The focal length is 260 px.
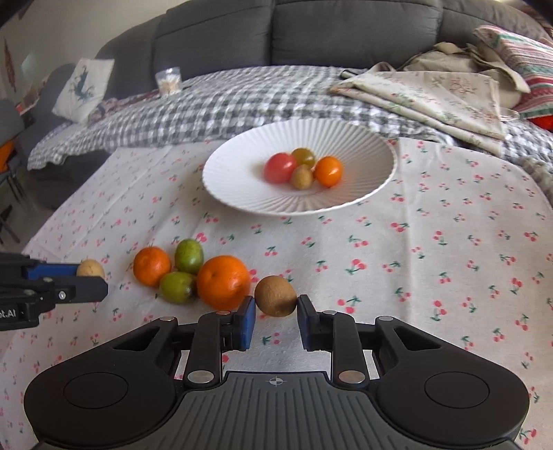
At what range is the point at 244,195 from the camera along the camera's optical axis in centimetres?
26.1

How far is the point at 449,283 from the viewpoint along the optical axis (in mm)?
175

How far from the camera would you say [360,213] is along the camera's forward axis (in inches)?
9.95

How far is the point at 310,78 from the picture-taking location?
21.05 inches

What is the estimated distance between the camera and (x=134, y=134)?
1.589 ft

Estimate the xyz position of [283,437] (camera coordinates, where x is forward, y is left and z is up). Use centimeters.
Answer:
(3.9, -0.1, -3.8)

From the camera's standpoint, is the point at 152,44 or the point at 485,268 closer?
the point at 485,268

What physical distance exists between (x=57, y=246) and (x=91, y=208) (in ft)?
0.290

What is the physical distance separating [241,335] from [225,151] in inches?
10.75

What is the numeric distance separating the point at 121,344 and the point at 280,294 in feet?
0.285

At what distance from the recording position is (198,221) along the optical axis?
27.5 centimetres

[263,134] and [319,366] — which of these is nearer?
[319,366]

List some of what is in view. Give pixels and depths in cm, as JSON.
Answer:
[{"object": "brown kiwi", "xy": [275, 295], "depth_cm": 13.7}]

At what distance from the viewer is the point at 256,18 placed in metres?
0.695

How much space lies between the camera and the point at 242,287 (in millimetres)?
182

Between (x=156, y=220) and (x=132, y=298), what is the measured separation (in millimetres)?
118

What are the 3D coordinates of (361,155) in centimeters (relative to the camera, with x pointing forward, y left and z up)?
(28.6, -9.9, 9.9)

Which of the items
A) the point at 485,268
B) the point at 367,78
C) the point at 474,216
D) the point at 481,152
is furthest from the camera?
the point at 367,78
